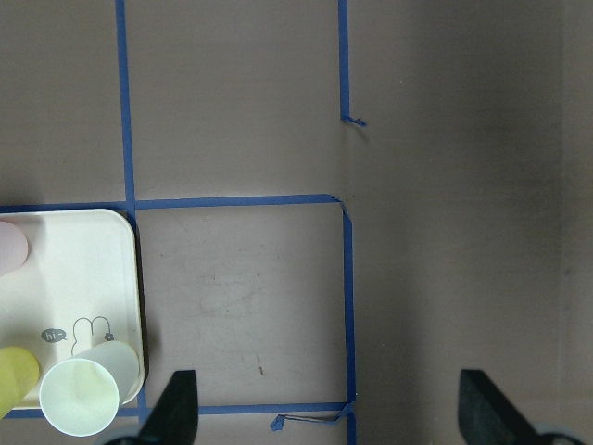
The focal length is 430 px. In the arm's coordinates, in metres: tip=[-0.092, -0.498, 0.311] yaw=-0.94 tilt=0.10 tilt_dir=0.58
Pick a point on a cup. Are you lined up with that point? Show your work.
Cup: pixel (83, 389)
Spot straight below the gripper: (311, 270)
Offset right in the picture ≈ -0.252 m
Offset up in the picture ≈ -0.123 m
Picture right, in the arm's axes = (cos(yaw), sin(yaw)) = (cos(-0.94), sin(-0.94)) = (0.590, -0.808)
Picture up, in the arm's axes = (-sin(yaw), cos(yaw)) = (0.808, 0.590)
Move = offset right × picture right + offset up × picture up = -0.252 × (0.590, -0.808) + (-0.123) × (0.808, 0.590) = (-0.248, 0.131) m
Target = tip + move = (-0.092, -0.498) + (-0.248, 0.131) = (-0.340, -0.367) m
Length of the move = √((-0.248)² + 0.131²) = 0.280 m
Lined up (within 0.02 m)? 0.280 ≥ 0.02, so no
